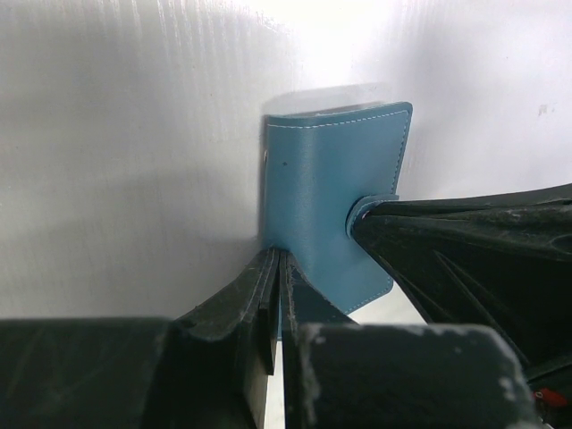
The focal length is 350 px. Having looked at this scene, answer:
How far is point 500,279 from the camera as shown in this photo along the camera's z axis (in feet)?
0.391

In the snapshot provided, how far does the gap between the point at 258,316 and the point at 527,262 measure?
0.287ft

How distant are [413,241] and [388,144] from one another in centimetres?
4.8

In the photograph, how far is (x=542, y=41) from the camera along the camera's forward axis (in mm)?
252

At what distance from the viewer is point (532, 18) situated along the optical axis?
0.232 metres

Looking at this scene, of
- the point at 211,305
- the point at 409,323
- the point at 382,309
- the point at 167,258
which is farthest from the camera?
the point at 409,323

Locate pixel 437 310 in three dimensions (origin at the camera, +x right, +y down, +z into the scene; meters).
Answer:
(0.060, 0.038, 0.142)

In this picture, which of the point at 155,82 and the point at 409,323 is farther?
the point at 409,323

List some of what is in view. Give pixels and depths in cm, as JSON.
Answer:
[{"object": "holder", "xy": [327, 197], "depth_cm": 15.2}]

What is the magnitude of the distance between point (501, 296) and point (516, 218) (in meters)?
0.027

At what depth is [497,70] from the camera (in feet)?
0.748

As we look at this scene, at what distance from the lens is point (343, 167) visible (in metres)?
0.151

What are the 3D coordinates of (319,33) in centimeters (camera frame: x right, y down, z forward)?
(1.2, -7.3, 13.7)

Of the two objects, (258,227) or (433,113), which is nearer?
(258,227)

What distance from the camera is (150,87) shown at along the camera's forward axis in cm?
10.7

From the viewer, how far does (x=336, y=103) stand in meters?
0.155

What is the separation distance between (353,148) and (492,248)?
6.6 cm

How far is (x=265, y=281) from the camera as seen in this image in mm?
113
